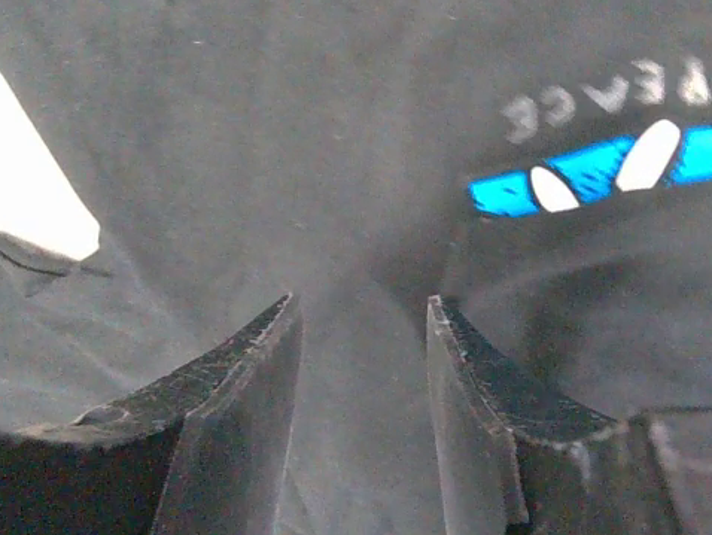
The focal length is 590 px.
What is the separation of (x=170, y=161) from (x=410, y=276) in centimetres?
8.5

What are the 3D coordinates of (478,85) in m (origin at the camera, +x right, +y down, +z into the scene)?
(0.033, -0.049, 0.154)

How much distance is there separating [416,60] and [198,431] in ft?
0.38

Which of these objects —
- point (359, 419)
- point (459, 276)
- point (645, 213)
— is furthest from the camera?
point (359, 419)

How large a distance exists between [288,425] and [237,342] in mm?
34

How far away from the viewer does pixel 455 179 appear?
0.551 feet

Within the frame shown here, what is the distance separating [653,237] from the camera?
0.530ft

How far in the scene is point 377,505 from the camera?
0.790 feet

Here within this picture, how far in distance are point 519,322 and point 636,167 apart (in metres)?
0.06

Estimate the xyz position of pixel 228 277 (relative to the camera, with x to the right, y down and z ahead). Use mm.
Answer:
(-44, 3, 205)

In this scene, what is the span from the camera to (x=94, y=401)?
253 millimetres

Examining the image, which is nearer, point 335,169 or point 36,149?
point 335,169

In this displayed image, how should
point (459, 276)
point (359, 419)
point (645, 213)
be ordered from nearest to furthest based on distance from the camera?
point (645, 213) → point (459, 276) → point (359, 419)

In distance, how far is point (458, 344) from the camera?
4.22 inches

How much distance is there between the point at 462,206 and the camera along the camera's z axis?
17.1cm

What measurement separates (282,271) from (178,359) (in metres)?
0.06

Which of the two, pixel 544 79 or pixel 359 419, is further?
pixel 359 419

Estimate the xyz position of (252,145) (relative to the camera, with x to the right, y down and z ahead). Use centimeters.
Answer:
(-3.1, -3.7, 17.9)

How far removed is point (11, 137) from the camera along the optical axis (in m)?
0.20

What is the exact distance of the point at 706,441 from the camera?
0.03 meters

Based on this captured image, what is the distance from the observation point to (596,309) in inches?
6.93

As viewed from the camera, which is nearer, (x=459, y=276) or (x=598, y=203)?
(x=598, y=203)

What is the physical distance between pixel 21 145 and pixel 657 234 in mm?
205
